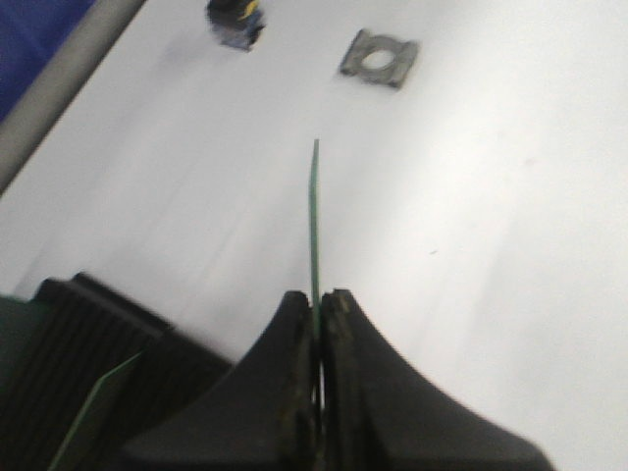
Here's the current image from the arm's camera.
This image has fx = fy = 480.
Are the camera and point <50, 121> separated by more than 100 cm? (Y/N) N.
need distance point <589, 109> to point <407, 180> 13.3 cm.
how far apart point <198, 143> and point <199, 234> 7.8 cm.
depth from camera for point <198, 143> 38.9 cm.
